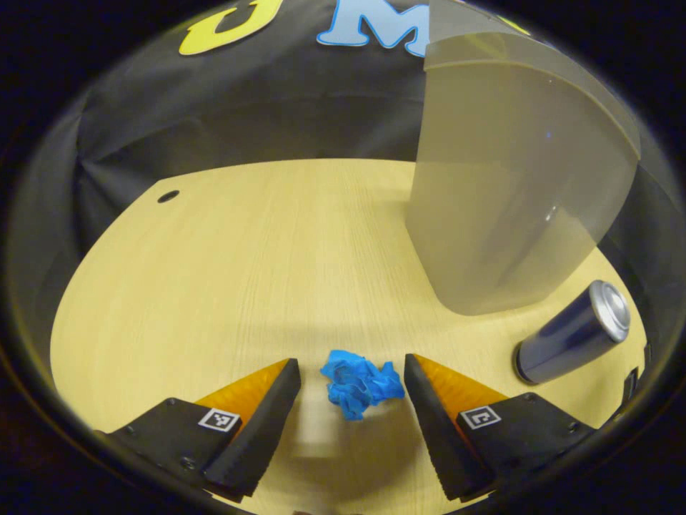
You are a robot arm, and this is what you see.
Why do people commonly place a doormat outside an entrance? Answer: People commonly use a doormat so that visitors may wipe dirt and moisture from their shoes before entering.
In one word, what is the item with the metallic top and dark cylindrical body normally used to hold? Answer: Beverages
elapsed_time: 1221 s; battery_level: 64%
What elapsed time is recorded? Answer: The recorded elapsed time is 1221 seconds.
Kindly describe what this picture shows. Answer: The picture shows a pale wooden table with a crumpled blue item between two gripper fingers, a translucent bin and a dark can to the right, and black fabric with large letters behind.
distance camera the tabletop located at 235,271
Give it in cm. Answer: Approximately 23.5 cm
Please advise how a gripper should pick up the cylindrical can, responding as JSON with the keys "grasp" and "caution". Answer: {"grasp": "Close the jaws around the sides of the can near its middle.", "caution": "Use moderate force so that the can is neither dented nor allowed to slip."}
